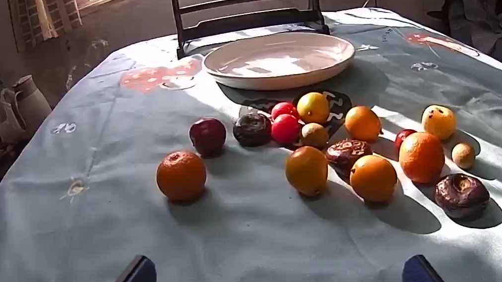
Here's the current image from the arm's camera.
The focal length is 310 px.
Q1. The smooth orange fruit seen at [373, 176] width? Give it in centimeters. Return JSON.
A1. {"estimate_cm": 3.8}

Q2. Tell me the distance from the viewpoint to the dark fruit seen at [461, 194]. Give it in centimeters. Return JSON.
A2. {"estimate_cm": 21.3}

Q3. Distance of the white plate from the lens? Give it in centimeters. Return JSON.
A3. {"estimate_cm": 52.9}

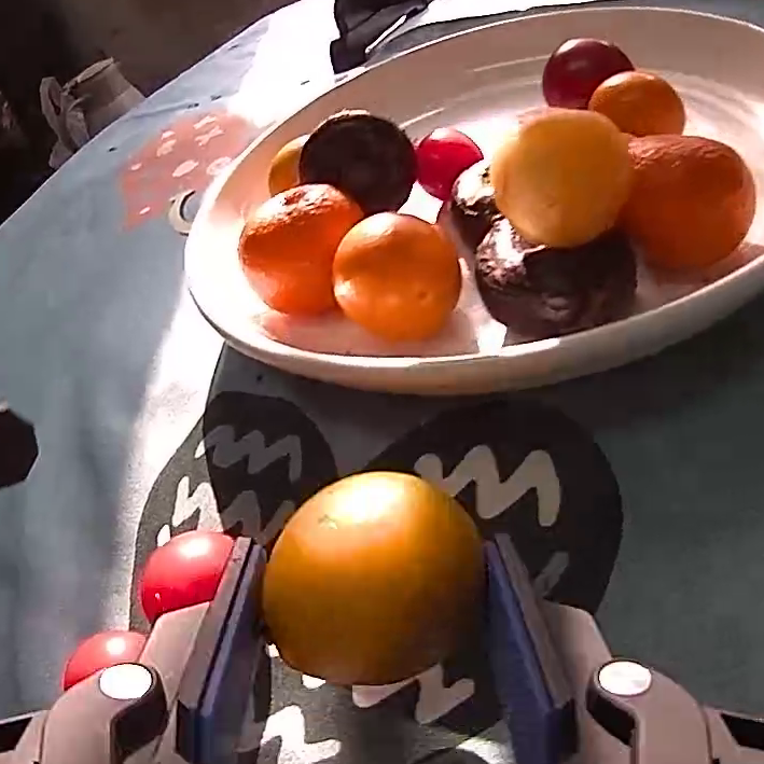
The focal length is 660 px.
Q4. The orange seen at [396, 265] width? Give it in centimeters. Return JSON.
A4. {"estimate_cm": 3.7}

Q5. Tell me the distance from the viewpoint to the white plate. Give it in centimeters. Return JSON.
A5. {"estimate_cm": 21.8}

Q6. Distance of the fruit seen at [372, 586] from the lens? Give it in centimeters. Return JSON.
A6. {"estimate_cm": 10.2}

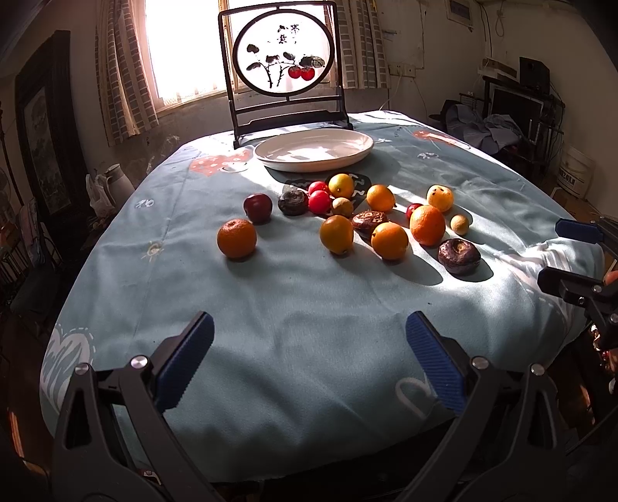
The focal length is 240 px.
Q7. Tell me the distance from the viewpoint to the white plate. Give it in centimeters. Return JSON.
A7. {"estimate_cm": 51.2}

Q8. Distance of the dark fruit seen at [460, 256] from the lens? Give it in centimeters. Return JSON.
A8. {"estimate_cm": 20.3}

